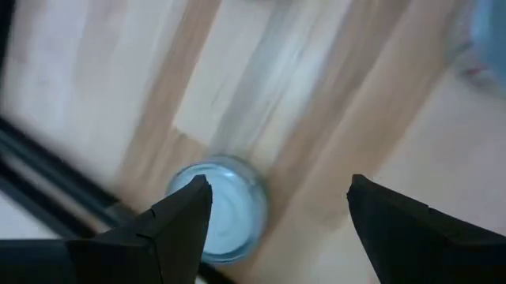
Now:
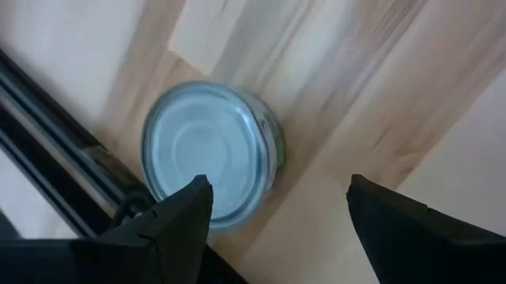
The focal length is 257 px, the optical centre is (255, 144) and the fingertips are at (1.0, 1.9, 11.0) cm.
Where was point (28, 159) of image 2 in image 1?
[53, 217]
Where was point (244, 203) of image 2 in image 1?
[242, 244]
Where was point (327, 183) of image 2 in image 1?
[303, 219]
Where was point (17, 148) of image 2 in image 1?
[42, 208]
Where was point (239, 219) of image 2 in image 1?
[239, 255]
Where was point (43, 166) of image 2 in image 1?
[70, 223]
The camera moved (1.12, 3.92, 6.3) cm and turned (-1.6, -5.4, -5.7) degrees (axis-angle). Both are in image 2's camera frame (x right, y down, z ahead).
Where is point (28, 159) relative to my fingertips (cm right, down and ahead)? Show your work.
Same point in image 1: (53, 217)
Lens distortion: small
Without the rotation = (53, 217) rotated by (1.6, 5.4, 5.7) degrees = (85, 187)
Disparity in x = 85 − 28 = 57 px
Pixels from centre = 85 − 255 = -170 px
Depth = (focal length × move right − pixels from centre × move ahead) ÷ disparity = (257 × 1.12 − (-170) × 6.3) ÷ 57 = (287.84 − (-1071)) ÷ 57 = 1358.84 ÷ 57 = 23.8 cm
Right of the camera ≈ -21.4 cm
Down from the camera ≈ 1.4 cm
From the fingertips = (right, down, depth) − fingertips = (-21.4, 1.4, 23.8) − (1.0, 1.9, 11.0) = (-22.4, -0.5, 12.8) cm
Would the fingertips close on that exact spot? no
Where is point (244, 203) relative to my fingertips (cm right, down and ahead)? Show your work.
Same point in image 1: (242, 244)
Lens distortion: small
Without the rotation = (242, 244) rotated by (1.6, 5.4, 5.7) degrees = (257, 235)
Disparity in y = 235 − 203 = 32 px
Pixels from centre = 235 − 144 = 91 px
Depth = (focal length × move down − pixels from centre × move ahead) ÷ disparity = (257 × 3.92 − 91 × 6.3) ÷ 32 = (1007.44 − 573.3) ÷ 32 = 434.14 ÷ 32 = 13.6 cm
Right of the camera = (x − centre x) × depth ÷ focal length = (244 − 255) × 13.6 ÷ 257 = -0.6 cm
Down from the camera = (y − centre y) × depth ÷ focal length = (203 − 144) × 13.6 ÷ 257 = 3.1 cm
From the fingertips = (right, down, depth) − fingertips = (-0.6, 3.1, 13.6) − (1.0, 1.9, 11.0) = (-1.6, 1.2, 2.6) cm
Would the fingertips close on that exact spot? no
